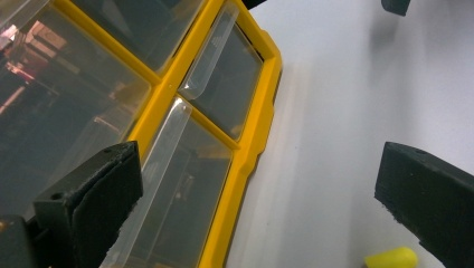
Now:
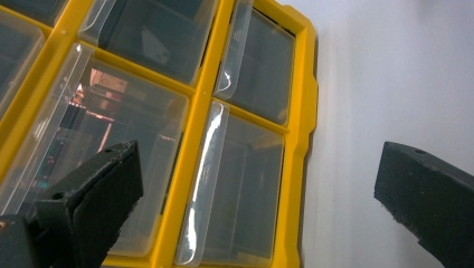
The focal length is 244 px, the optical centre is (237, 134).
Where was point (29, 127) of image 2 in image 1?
out of view
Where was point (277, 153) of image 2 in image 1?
[223, 167]
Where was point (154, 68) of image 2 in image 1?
[122, 42]
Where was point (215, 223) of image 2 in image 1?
[145, 228]
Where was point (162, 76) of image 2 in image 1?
[129, 53]
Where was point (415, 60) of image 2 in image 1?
[360, 114]
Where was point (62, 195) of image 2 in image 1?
on the gripper
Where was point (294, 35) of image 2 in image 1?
[263, 60]
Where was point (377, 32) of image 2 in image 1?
[334, 82]
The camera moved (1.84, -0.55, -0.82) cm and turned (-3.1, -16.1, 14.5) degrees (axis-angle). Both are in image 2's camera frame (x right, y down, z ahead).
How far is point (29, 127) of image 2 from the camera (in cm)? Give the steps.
Same point in image 1: out of view, so can't triangulate
Depth by eye ≈ 12.9 cm
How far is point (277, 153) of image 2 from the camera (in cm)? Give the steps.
Same point in image 1: (223, 167)
Lens distortion: small
With the camera's turn undone = (223, 167) rotated by (3.1, 16.1, -14.5) degrees = (299, 148)
Disparity in x = 299 − 277 = 22 px
Pixels from centre = 299 − 237 = 62 px
Depth = (focal length × move right − pixels from centre × move ahead) ÷ disparity = (244 × 1.84 − 62 × (-0.82)) ÷ 22 = (448.96 − (-50.84)) ÷ 22 = 499.8 ÷ 22 = 22.7 cm
